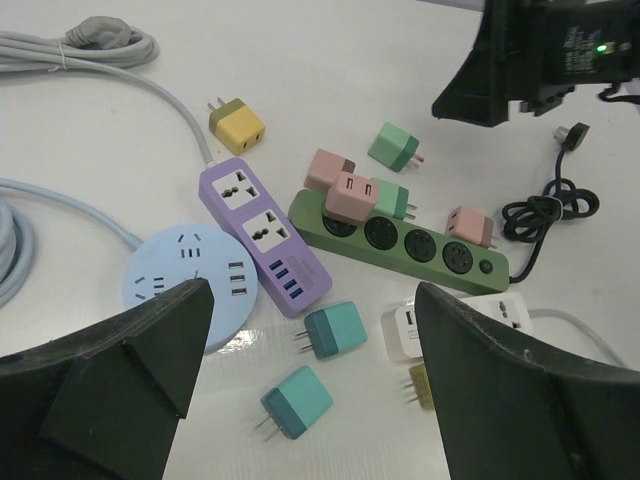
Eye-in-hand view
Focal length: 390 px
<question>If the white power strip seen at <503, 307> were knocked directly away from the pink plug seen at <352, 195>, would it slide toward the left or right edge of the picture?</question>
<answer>right</answer>
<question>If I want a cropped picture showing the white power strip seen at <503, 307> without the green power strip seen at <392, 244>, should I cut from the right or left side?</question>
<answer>left</answer>
